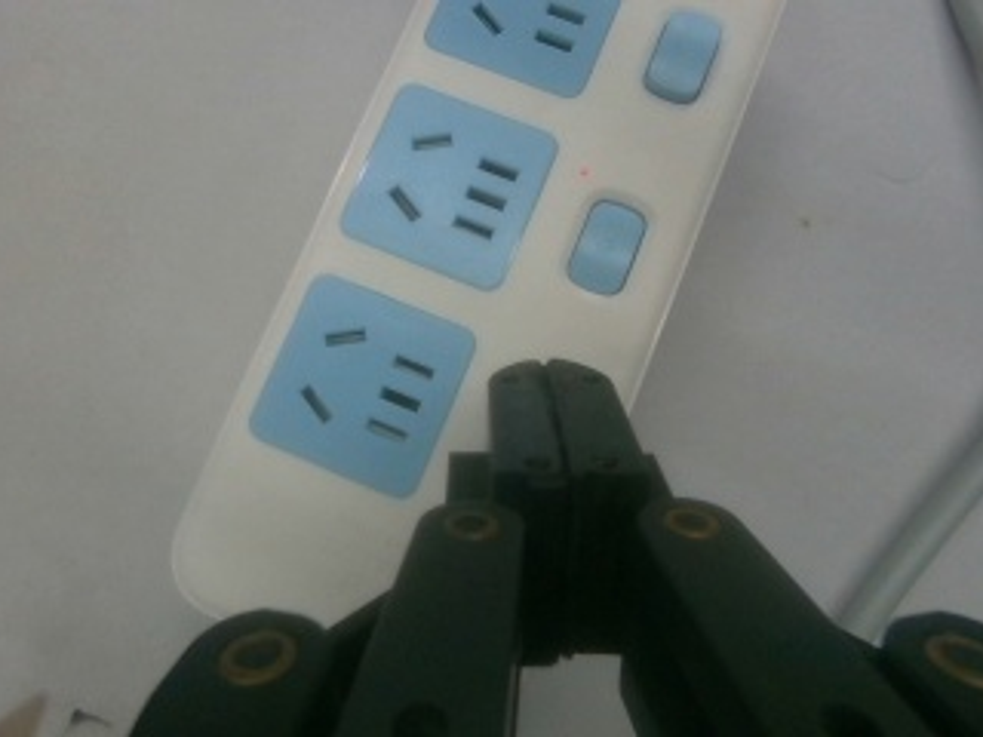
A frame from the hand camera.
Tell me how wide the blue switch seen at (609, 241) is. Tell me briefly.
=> About 1.1 cm across.
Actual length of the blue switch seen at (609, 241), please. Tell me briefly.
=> close to 1.8 cm
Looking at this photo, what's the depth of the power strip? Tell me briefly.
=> Looks like 12.9 cm.
